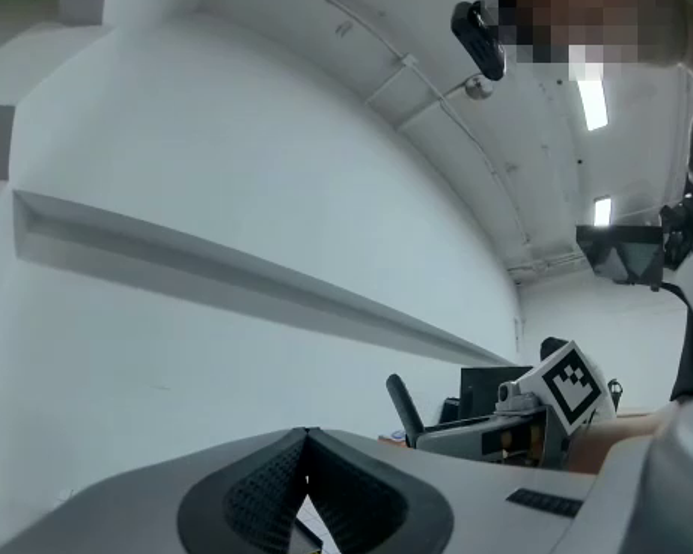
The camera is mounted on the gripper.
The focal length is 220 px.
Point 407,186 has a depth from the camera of 61.3 inches.
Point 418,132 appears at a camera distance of 74.5 inches.
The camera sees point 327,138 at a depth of 43.1 inches.
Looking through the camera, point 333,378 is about 35.1 inches away.
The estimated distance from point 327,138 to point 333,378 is 45.4 inches.
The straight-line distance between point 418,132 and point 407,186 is 30.2 inches.
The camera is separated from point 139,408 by 16.0 inches.
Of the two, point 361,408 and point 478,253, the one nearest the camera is point 361,408.
